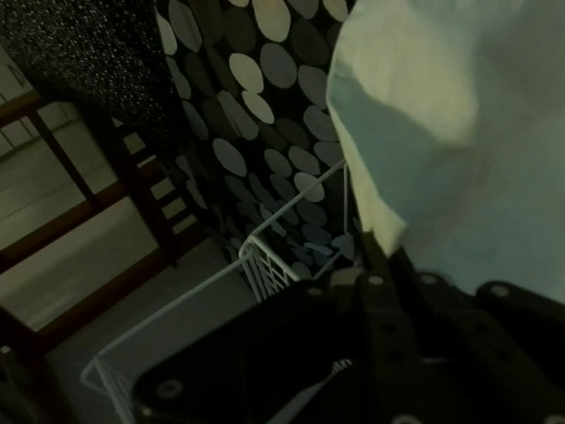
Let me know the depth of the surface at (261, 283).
It's 528 millimetres away.
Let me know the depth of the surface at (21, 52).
It's 836 millimetres away.
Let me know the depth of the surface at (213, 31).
It's 575 millimetres away.
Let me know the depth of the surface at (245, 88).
It's 599 millimetres away.
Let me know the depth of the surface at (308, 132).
It's 562 millimetres away.
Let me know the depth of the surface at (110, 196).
It's 1372 millimetres away.
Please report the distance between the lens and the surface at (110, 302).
1528 millimetres, roughly.
